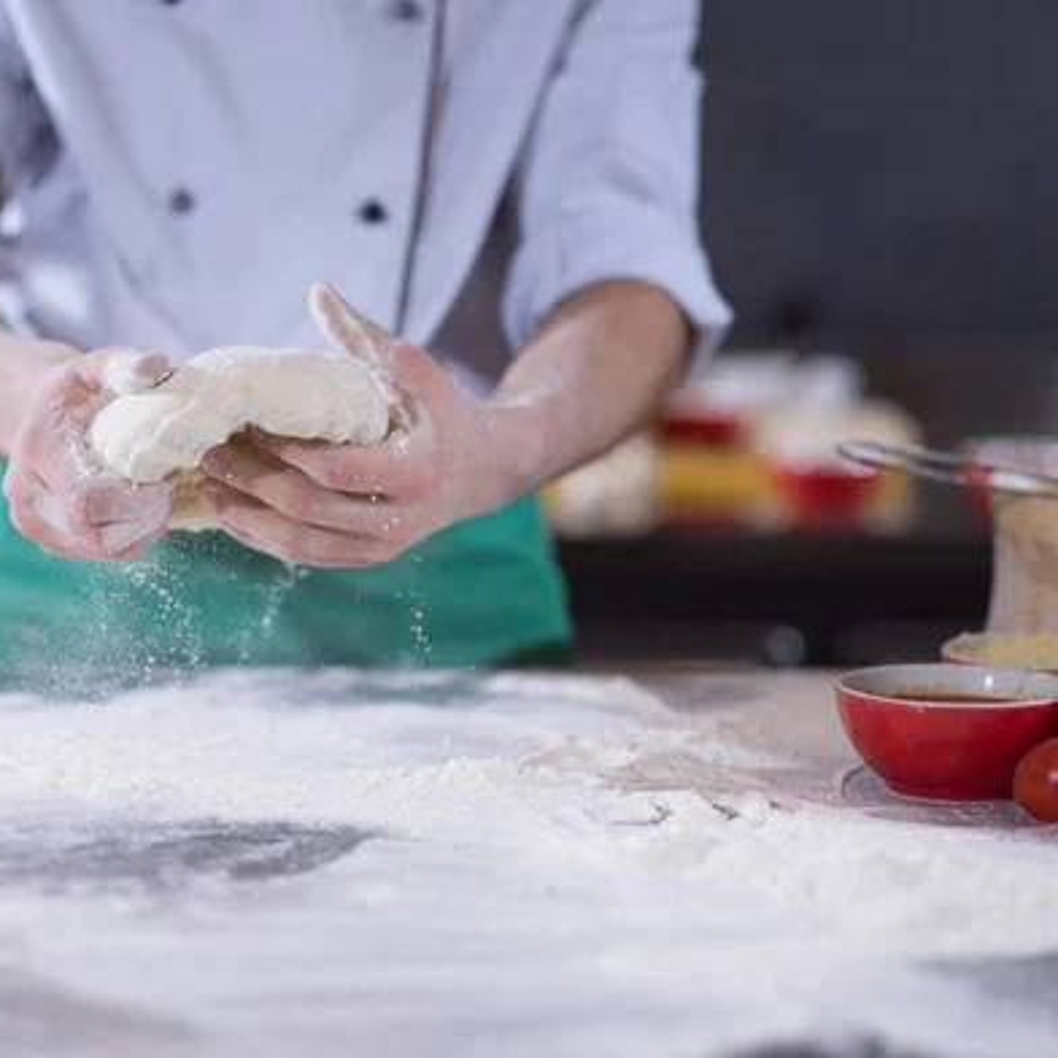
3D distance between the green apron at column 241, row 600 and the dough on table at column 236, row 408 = 0.32 m
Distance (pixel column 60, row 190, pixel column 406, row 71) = 0.25 m
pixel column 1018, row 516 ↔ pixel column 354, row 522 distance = 0.40 m
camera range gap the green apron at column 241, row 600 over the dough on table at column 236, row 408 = 0.30 m
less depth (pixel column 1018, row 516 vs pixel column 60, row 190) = pixel column 1018, row 516
